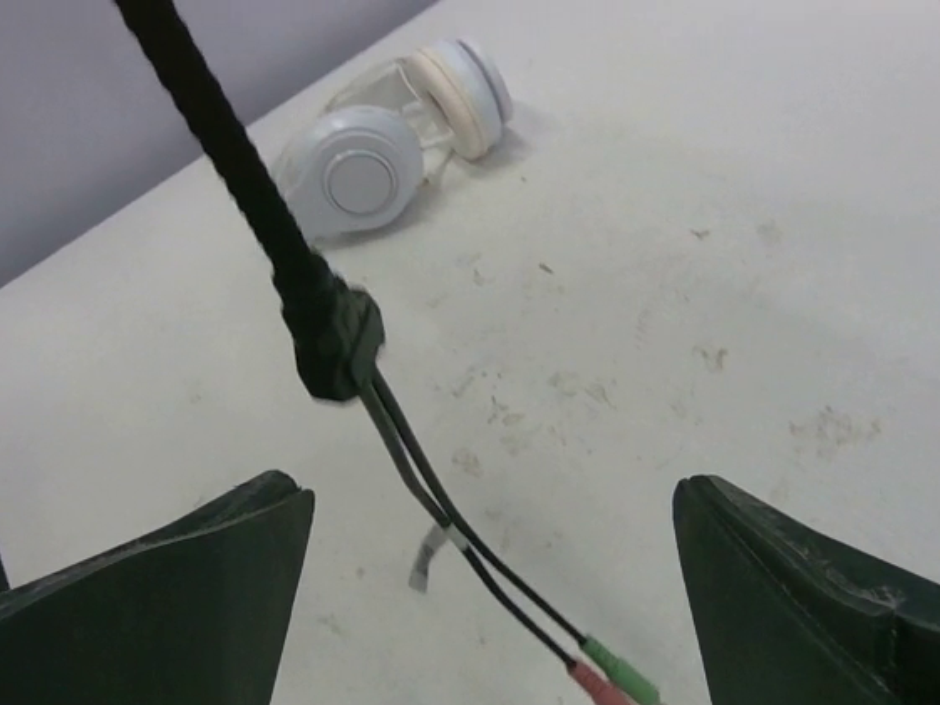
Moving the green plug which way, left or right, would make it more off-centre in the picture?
Right

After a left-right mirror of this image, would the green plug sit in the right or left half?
Left

